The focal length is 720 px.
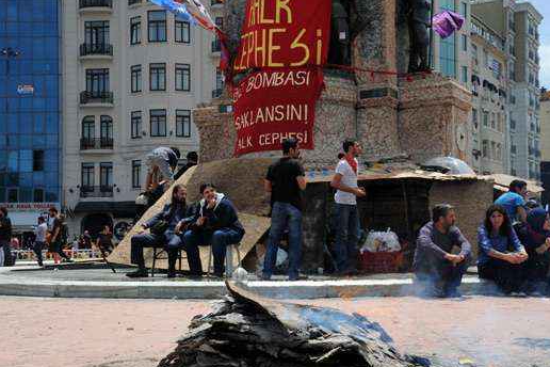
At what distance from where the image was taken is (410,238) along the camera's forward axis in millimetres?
10170

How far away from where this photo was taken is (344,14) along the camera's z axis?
11.2m

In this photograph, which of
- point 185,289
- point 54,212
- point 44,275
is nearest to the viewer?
point 185,289

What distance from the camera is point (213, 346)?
3.07m

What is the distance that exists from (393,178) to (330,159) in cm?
163

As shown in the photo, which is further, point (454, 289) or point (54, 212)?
point (54, 212)

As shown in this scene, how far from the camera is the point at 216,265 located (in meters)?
9.05

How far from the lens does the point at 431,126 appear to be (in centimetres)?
1145

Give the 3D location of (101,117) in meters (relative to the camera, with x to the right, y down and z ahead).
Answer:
(-12.15, -4.60, 50.88)

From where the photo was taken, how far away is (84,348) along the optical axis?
520cm

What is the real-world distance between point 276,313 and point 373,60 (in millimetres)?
8949

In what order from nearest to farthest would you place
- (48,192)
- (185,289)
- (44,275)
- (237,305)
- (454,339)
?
(237,305) < (454,339) < (185,289) < (44,275) < (48,192)

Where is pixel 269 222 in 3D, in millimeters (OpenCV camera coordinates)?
(-82, 546, 10121)

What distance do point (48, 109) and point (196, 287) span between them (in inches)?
1791

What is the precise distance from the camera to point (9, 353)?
5098mm

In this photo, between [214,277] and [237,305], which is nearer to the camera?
[237,305]

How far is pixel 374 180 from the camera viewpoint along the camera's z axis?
1014 cm

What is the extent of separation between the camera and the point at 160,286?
8.22 metres

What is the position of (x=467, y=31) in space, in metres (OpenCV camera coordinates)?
(16.39, -12.94, 61.44)

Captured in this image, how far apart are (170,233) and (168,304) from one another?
6.85 feet

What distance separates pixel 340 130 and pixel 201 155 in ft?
9.44

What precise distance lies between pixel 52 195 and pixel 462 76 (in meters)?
33.8

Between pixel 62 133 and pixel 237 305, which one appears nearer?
pixel 237 305
